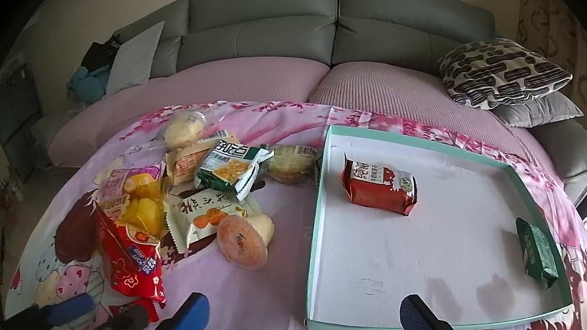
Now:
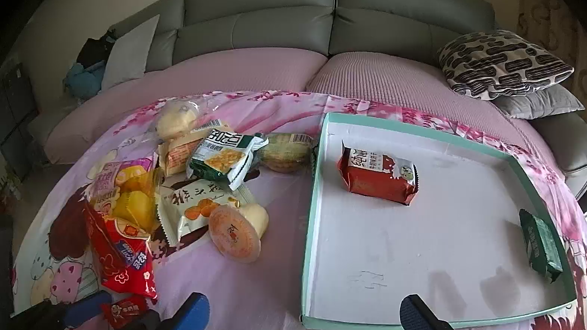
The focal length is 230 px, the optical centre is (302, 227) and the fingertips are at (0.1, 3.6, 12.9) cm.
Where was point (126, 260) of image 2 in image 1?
[138, 264]
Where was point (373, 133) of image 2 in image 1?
[375, 146]
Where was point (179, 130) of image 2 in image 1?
[186, 139]
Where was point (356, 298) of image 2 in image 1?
[357, 303]
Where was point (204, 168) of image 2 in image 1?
[212, 178]
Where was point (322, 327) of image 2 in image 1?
out of view
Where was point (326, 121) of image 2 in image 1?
[329, 133]
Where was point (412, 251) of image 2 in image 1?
[411, 259]
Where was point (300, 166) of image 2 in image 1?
[305, 177]
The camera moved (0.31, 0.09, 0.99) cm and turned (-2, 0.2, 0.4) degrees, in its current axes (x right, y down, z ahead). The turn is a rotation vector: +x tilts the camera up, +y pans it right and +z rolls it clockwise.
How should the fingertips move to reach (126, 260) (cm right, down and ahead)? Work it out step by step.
Match in image 1: (138, 264)
Lens distortion: too large to triangulate
Estimated depth ≈ 10.7 cm
Right of the camera ≈ -10.5 cm
Down from the camera ≈ 1.9 cm
Offset = (right, down, depth) - fingertips = (-10.5, 1.9, 10.7) - (0.1, 3.6, 12.9) = (-10.6, -1.7, -2.2) cm
If I closed now, would that point be between the fingertips? no
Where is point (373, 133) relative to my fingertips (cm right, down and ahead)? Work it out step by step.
Match in image 1: (375, 146)
Lens distortion: small
Corrected for the turn = (375, 146) rotated by (2, -0.2, -0.4) degrees = (374, 136)
Parallax in y = 136 - 133 = 3 px, too small to triangulate
Estimated depth ≈ 25.6 cm
Right of the camera ≈ 8.7 cm
Down from the camera ≈ -11.5 cm
Offset = (right, down, depth) - fingertips = (8.7, -11.5, 25.6) - (0.1, 3.6, 12.9) = (8.6, -15.1, 12.7) cm
If I closed now, would that point be between the fingertips? no
